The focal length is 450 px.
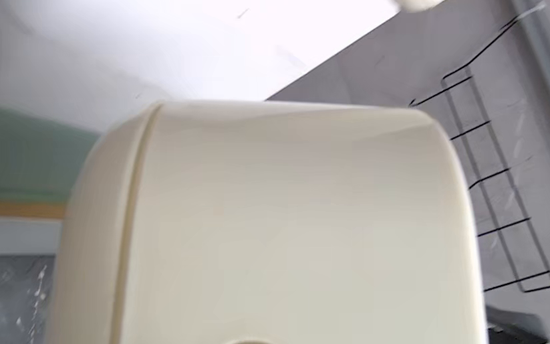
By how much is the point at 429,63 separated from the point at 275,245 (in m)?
0.793

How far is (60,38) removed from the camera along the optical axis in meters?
0.204

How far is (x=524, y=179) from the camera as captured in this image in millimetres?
705

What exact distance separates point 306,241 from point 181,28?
18.3 cm

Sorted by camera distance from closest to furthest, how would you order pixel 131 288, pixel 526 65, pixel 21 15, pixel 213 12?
1. pixel 131 288
2. pixel 21 15
3. pixel 213 12
4. pixel 526 65

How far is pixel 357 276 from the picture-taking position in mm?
64

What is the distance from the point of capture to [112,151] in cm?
7.0

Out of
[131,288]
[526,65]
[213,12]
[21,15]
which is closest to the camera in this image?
[131,288]

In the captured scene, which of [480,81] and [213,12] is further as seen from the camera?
[480,81]

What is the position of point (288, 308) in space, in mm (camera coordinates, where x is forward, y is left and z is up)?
(61, -2, -18)

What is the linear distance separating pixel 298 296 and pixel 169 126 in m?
0.033

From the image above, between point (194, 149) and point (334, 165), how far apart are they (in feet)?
0.072

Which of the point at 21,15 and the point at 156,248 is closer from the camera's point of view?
the point at 156,248

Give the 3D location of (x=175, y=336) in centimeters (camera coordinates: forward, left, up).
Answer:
(5.8, 1.4, -2.1)

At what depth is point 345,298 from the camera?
2.46 inches

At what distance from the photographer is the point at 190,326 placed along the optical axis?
59mm

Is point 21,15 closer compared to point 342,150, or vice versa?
point 342,150

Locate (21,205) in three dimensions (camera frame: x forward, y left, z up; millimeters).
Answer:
(325, 192, -24)

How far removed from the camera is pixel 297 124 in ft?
0.252

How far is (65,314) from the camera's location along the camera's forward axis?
60mm

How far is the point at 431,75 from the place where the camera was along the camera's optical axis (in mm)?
791
